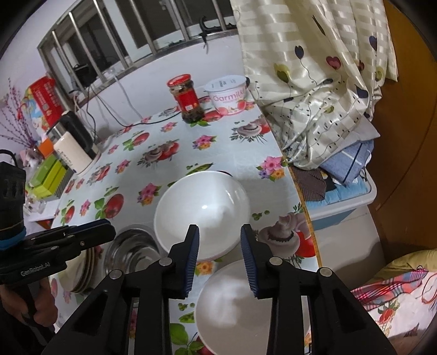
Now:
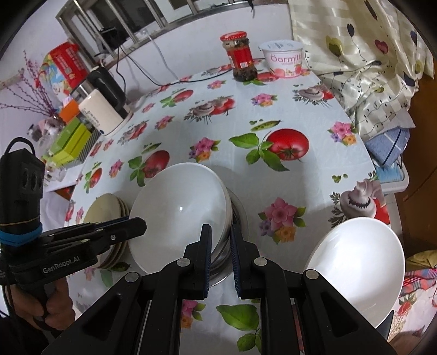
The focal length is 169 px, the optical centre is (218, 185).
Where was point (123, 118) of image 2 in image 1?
[92, 158]
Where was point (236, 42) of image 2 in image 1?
[181, 87]
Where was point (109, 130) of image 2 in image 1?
[81, 170]
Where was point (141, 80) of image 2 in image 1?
[109, 119]
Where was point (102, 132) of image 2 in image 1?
[74, 171]
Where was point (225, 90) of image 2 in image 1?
[174, 133]
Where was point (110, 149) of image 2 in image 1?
[81, 188]
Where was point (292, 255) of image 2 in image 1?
hidden
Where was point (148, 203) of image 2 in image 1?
hidden
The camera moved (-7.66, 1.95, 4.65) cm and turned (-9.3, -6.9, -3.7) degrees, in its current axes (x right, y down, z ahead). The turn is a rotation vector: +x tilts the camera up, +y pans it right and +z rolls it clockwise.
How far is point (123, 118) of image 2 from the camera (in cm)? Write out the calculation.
Same point in image 1: (92, 158)
Lens distortion: too large to triangulate
Depth ≈ 48.5 cm
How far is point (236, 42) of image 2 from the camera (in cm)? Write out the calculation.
Same point in image 1: (181, 87)
Lens distortion: too large to triangulate
Depth ≈ 27.7 cm
